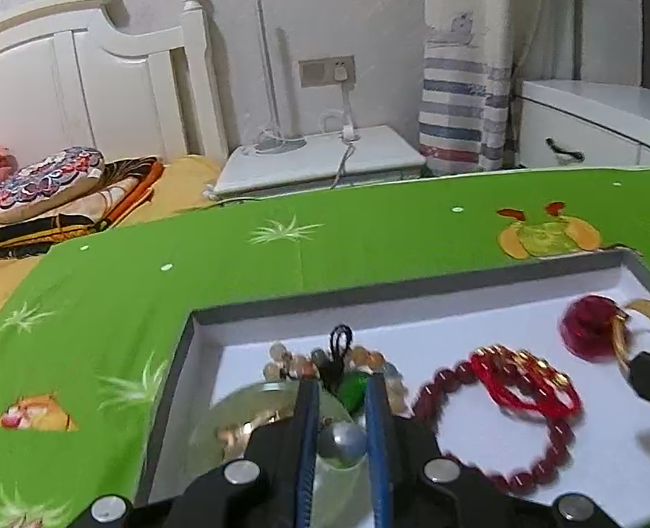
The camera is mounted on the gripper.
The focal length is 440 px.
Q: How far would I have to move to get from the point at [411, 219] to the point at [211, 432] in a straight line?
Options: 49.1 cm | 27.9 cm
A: 27.9 cm
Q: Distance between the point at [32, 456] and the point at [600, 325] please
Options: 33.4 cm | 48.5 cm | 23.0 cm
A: 33.4 cm
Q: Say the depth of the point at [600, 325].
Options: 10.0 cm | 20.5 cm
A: 20.5 cm
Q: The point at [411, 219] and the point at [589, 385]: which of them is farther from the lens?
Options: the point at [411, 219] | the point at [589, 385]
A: the point at [411, 219]
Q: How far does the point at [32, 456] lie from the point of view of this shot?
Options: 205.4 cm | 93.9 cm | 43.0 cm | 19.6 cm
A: 19.6 cm
